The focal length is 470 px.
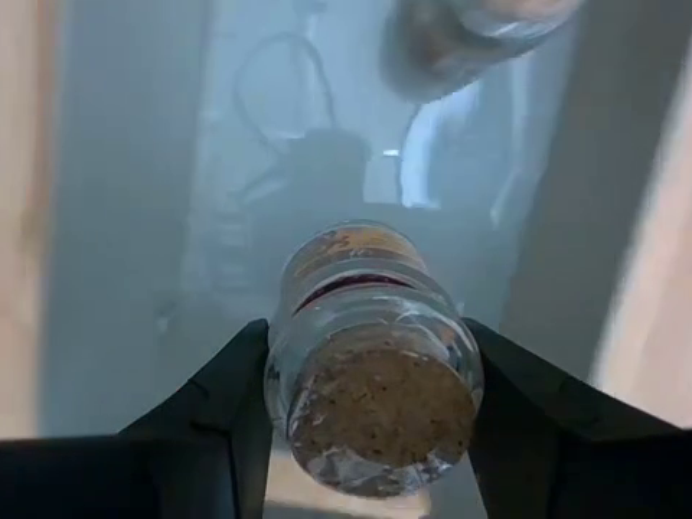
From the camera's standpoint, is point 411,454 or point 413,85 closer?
point 411,454

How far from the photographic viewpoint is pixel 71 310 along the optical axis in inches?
6.82

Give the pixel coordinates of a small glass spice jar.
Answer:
[374,359]

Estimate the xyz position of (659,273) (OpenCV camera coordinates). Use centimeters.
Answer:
(11.8, 0.5, 18.3)

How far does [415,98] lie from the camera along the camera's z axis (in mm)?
165

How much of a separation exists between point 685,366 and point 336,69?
177mm

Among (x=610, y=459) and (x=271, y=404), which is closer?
(x=610, y=459)

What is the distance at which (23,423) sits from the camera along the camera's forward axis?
181 mm

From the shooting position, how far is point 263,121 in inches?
6.42

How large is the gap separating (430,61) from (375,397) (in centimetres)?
12.4

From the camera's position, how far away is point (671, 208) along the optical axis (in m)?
0.178

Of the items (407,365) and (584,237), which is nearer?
(407,365)

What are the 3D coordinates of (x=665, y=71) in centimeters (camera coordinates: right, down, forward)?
(11.1, -6.6, 16.8)

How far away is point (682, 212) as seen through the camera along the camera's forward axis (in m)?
0.179

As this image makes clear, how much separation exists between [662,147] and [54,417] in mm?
255

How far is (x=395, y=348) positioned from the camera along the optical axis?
0.071 meters

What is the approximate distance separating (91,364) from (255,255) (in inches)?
3.15

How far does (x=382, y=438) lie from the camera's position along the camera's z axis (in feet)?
0.240
